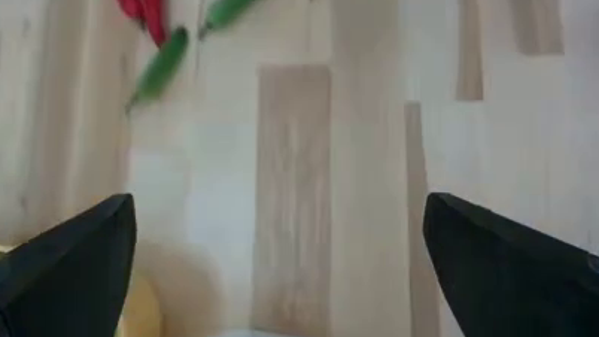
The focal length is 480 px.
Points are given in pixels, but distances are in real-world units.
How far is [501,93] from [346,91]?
88mm

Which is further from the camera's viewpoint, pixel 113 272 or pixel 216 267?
pixel 216 267

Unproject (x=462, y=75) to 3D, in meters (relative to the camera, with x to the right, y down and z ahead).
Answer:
(0.095, -0.056, 0.298)

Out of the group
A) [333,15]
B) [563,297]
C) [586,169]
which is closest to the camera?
[563,297]

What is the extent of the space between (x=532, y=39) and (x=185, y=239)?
240 millimetres

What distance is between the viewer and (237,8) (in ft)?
1.02

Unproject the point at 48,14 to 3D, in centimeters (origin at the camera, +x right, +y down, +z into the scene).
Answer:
(-19.0, -11.6, 33.6)

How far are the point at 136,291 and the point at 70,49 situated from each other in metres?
0.18

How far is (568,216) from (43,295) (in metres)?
0.28

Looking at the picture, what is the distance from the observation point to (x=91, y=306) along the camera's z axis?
0.08m

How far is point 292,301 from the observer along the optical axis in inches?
11.56

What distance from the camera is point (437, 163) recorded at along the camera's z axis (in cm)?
29.3

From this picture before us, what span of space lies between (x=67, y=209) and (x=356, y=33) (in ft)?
0.74

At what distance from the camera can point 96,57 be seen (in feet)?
1.07

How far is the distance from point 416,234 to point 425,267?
0.02 meters

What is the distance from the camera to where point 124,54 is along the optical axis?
0.33 meters

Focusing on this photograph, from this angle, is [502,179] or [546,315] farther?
[502,179]

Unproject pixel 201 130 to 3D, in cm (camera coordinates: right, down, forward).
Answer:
(-6.5, -2.5, 31.2)

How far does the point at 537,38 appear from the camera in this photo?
295mm

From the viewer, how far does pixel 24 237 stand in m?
0.32

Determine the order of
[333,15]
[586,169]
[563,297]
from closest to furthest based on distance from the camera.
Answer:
1. [563,297]
2. [586,169]
3. [333,15]

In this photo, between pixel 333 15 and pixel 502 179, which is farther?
pixel 333 15

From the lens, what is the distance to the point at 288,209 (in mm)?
300
